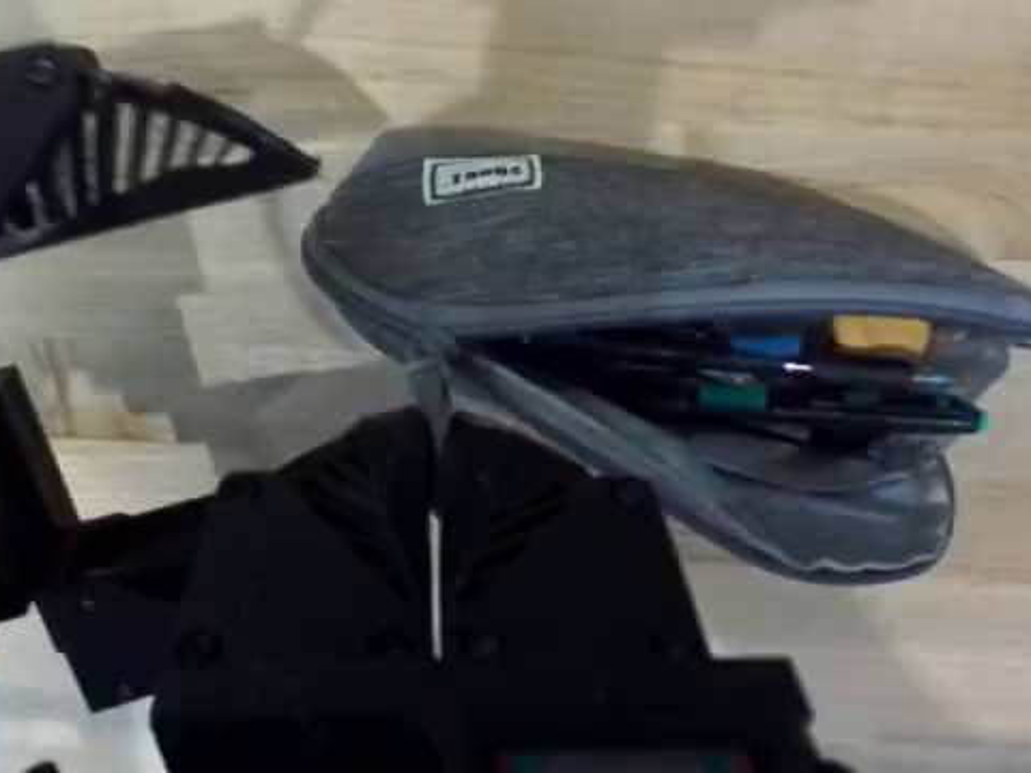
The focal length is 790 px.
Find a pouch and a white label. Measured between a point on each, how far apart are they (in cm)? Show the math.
Pouch: at (495, 237), depth ≈ 22.4 cm
White label: at (456, 179), depth ≈ 24.5 cm
Difference across the image ≈ 2.4 cm
Depth difference = 24.5 - 22.4 = 2.1 cm
Distance = sqrt(difference across the image^2 + depth difference^2) = sqrt(2.4^2 + 2.1^2) = 3.2 cm
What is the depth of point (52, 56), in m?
0.162
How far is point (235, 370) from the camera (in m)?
0.321
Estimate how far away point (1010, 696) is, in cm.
35.0
